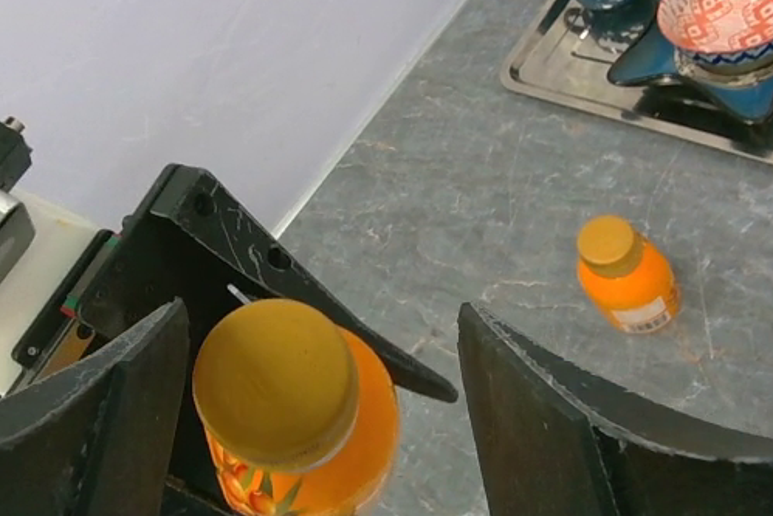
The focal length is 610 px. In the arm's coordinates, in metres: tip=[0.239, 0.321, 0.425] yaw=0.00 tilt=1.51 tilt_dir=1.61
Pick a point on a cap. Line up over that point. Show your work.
Cap: at (276, 385)
Spot straight below the gripper: (326, 318)
Offset right in the picture ≈ -0.014 m
Offset up in the picture ≈ -0.015 m
Picture right, in the arm's axes = (cos(yaw), sin(yaw)) = (cos(0.00), sin(0.00)) = (1.000, 0.000)
Picture up, in the arm's axes = (-sin(yaw), cos(yaw)) = (0.000, 1.000)
Move = offset right * picture right + offset up * picture up = -0.014 * (1.000, 0.000) + (-0.015) * (0.000, 1.000) = (-0.014, -0.015) m
Target = tip + move = (0.239, 0.321) + (-0.014, -0.015) = (0.225, 0.306) m
Length of the move = sqrt((-0.014)^2 + (-0.015)^2) = 0.021 m
Lined up to begin with (within 0.02 m)? 0.021 >= 0.02, so no
